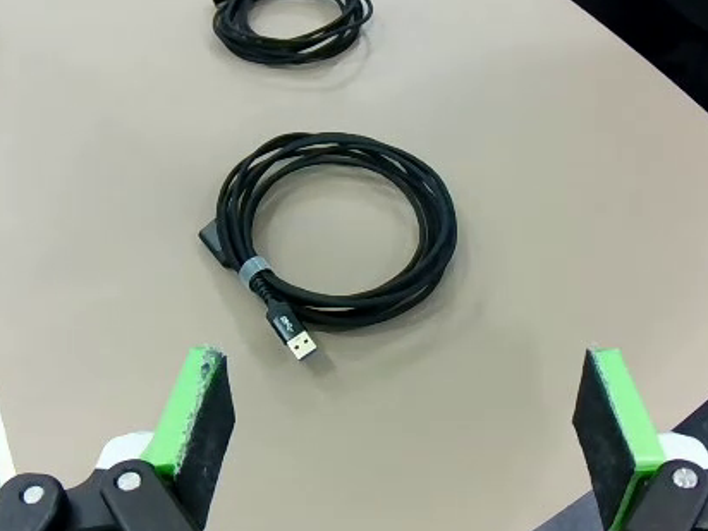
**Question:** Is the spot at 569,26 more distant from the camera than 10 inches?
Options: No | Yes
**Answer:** Yes

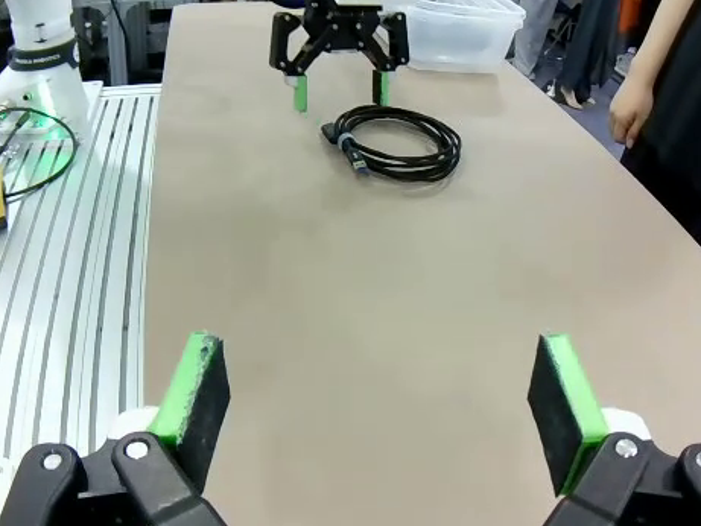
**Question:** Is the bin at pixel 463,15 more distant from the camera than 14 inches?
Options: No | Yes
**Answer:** Yes

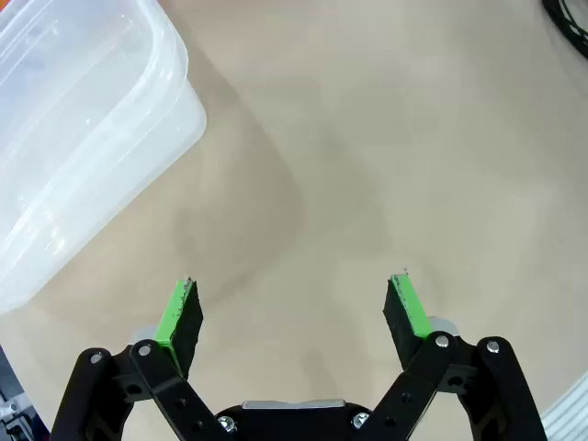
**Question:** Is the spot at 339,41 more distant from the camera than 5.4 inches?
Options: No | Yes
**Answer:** Yes

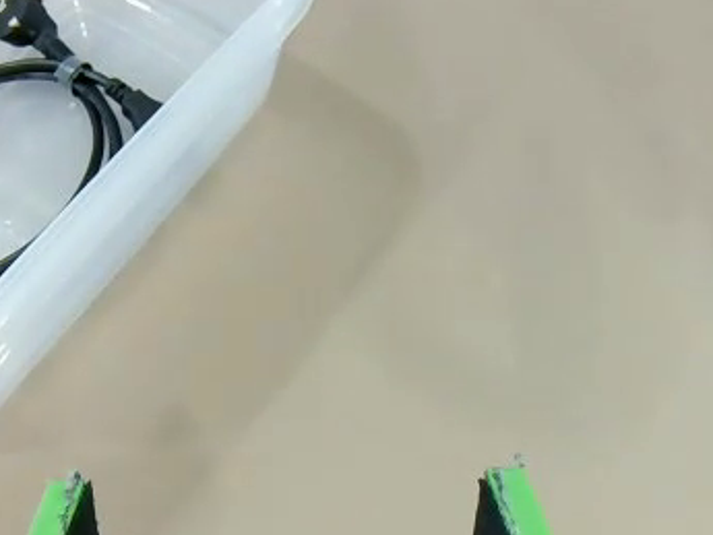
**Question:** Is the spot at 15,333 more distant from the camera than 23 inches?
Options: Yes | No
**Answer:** No

